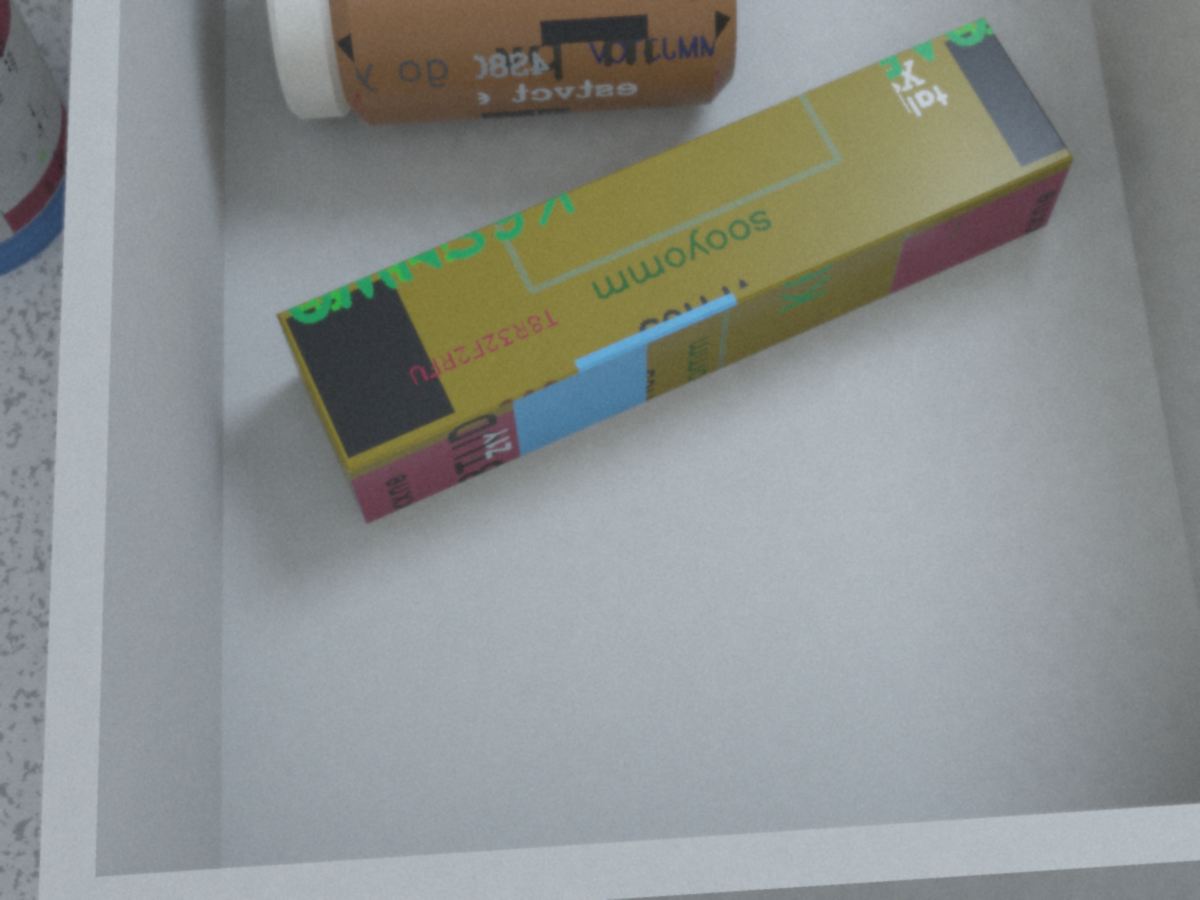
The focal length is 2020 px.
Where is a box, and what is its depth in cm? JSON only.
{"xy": [674, 267], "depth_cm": 49.2}
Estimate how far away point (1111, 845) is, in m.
0.36
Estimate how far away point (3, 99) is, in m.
0.49
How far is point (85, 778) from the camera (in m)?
0.37
